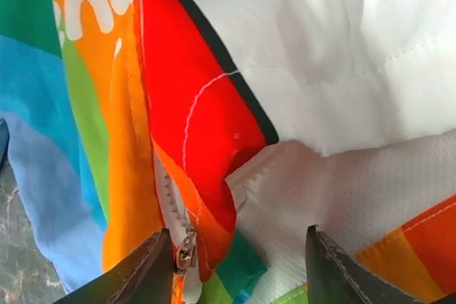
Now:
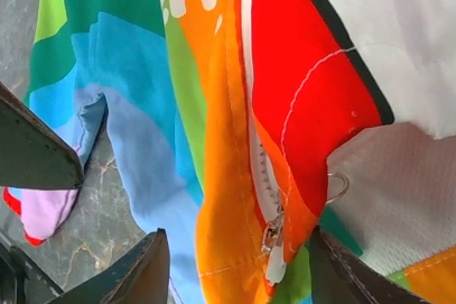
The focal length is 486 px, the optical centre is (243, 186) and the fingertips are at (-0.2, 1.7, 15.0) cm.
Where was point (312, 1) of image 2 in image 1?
[196, 27]
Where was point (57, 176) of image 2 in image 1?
out of view
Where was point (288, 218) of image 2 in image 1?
[201, 238]
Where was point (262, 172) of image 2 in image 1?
[167, 194]
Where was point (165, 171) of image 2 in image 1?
[70, 197]
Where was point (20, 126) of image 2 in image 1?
out of view
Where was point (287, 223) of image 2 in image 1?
[200, 243]
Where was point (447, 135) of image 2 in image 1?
[334, 152]
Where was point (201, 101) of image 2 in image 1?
[102, 125]
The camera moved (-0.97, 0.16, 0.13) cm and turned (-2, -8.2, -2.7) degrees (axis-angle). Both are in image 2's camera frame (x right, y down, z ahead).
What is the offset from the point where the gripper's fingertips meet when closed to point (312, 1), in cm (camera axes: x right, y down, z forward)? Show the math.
Match in image 1: (196, 27)
Lens distortion: small
Without the rotation = (196, 27) rotated by (2, 8.2, 2.7) degrees = (274, 8)
Parallax in x = 274 − 312 = -38 px
Pixels from centre = 274 − 243 = 31 px
Depth = (focal length × move right − pixels from centre × move ahead) / parallax = (486 × (-0.97) − 31 × 0.13) / (-38) = (-471.42 − 4.03) / (-38) = -475.45 / (-38) = 12.5 cm
Right of the camera = (x − centre x) × depth / focal length = (312 − 243) × 12.5 / 486 = 1.8 cm
Down from the camera = (y − centre y) × depth / focal length = (1 − 186) × 12.5 / 486 = -4.8 cm
Offset = (right, down, depth) − fingertips = (1.8, -4.8, 12.5) − (-0.2, 1.7, 15.0) = (2.0, -6.5, -2.5) cm
Between the fingers? no
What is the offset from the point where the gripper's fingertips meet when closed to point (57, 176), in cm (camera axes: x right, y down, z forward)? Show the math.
Match in image 1: out of view, so can't triangulate
Depth by eye ≈ 17.3 cm
Right of the camera = (x − centre x) × depth / focal length = (57 − 243) × 17.3 / 486 = -6.6 cm
Down from the camera = (y − centre y) × depth / focal length = (176 − 186) × 17.3 / 486 = -0.4 cm
Offset = (right, down, depth) − fingertips = (-6.6, -0.4, 17.3) − (-0.2, 1.7, 15.0) = (-6.4, -2.1, 2.3) cm
Between the fingers? no
